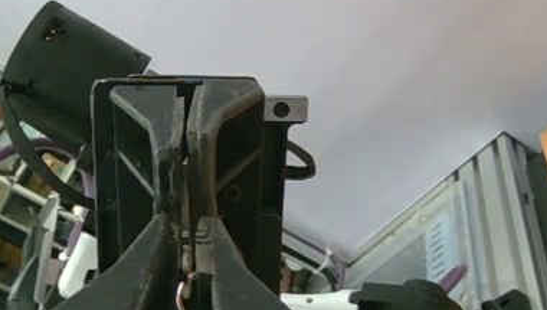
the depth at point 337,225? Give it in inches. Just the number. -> 33.5
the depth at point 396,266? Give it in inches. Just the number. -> 30.3
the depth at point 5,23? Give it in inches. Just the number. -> 28.4
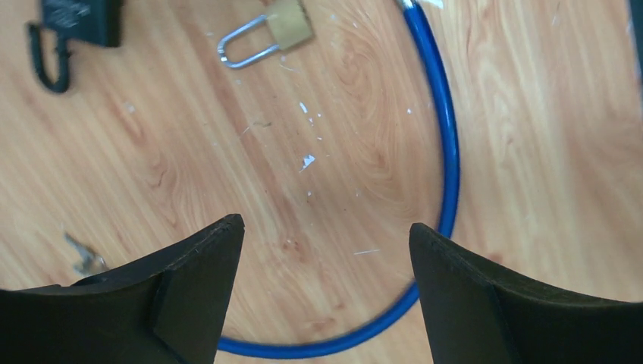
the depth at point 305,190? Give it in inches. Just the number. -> 10.8
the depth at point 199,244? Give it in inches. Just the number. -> 4.1
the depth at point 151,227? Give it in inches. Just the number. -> 12.5
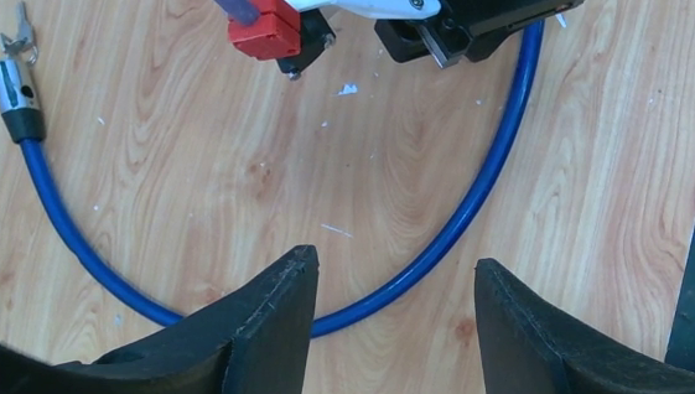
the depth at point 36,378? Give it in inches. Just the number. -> 1.6
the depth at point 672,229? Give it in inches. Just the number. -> 11.6
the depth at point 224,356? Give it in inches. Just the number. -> 3.1
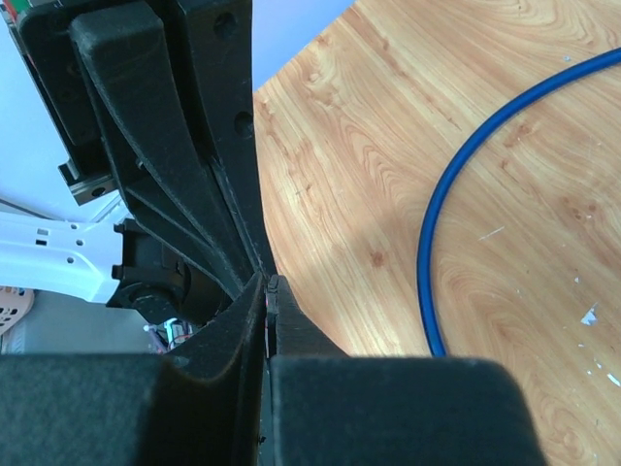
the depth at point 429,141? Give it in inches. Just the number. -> 16.9
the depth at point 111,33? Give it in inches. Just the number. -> 4.0
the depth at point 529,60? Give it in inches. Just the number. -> 15.9
